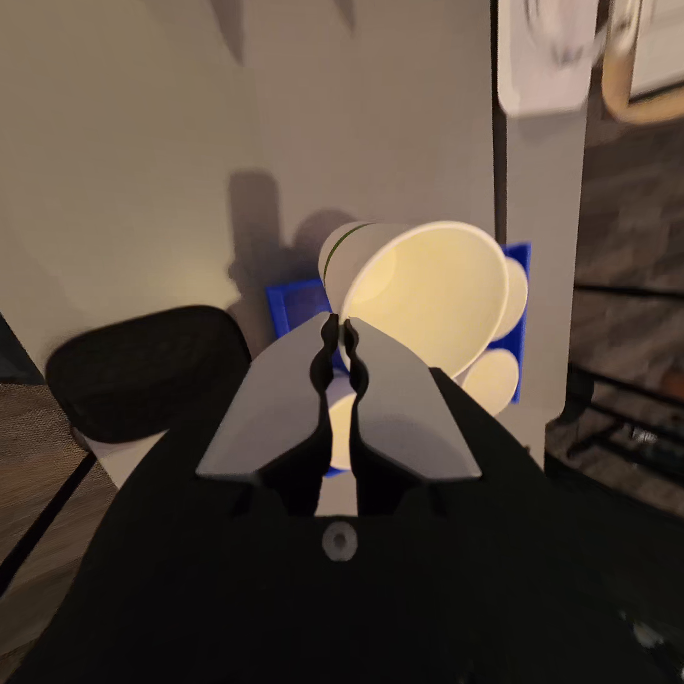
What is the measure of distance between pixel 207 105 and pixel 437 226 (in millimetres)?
290

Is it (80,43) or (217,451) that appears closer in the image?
(217,451)

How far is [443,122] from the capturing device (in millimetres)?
356

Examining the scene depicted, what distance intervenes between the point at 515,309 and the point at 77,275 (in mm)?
456

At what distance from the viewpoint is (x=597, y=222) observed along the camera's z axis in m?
1.512

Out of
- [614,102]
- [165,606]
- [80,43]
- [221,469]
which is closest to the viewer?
[165,606]

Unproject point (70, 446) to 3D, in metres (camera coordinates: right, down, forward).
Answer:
(-0.891, 0.345, 0.942)

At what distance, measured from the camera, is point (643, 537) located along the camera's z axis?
742mm

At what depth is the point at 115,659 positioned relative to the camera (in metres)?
0.037

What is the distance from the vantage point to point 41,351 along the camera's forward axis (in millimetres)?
279

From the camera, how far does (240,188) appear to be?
301 mm

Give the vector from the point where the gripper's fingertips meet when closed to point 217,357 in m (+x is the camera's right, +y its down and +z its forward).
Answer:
(-0.139, 0.027, 0.178)

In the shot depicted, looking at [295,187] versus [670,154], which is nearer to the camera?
[295,187]

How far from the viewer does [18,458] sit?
0.900 m

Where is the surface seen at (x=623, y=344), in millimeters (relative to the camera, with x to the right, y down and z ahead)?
(1866, 18, 1900)

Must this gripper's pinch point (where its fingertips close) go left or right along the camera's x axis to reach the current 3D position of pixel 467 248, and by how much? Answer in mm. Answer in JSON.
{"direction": "right", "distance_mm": 62}

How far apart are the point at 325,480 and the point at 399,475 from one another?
0.423m

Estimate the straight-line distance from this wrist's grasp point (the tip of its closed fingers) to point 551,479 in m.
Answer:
1.065

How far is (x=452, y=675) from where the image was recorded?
0.036m

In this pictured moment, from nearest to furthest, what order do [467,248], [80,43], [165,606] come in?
[165,606], [467,248], [80,43]

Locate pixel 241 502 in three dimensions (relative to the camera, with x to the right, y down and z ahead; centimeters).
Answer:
(-2.0, 3.2, 5.8)

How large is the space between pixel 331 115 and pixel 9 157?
0.948ft

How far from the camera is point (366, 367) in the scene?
0.308ft

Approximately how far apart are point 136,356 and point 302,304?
0.182 m

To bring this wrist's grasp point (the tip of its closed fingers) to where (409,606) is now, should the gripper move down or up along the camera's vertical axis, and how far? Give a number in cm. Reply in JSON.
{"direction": "down", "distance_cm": 4.8}

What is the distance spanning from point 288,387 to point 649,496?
13.880 feet

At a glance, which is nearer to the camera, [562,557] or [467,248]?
[562,557]
